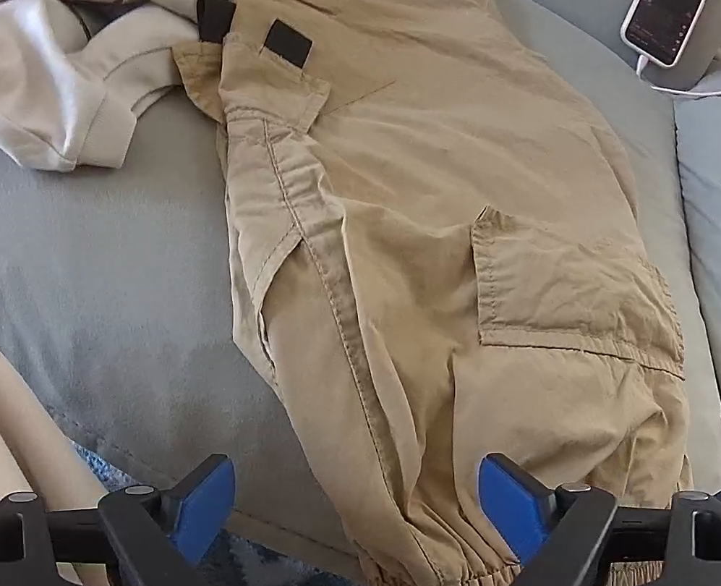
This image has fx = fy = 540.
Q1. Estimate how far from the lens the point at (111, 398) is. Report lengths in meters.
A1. Its depth is about 0.195 m.

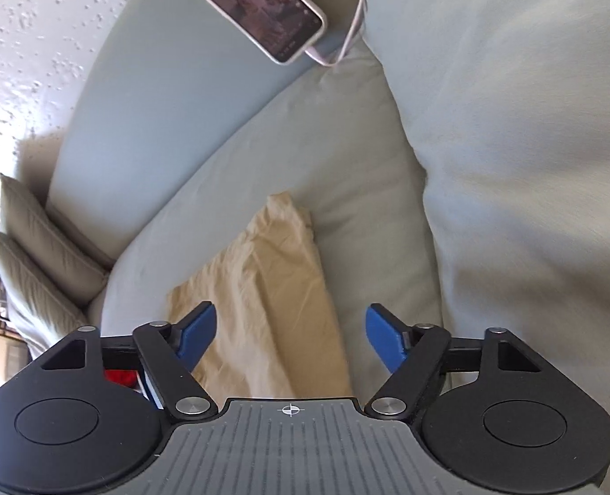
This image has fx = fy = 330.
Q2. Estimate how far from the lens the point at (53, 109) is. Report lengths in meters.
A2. Its depth is about 0.561 m.

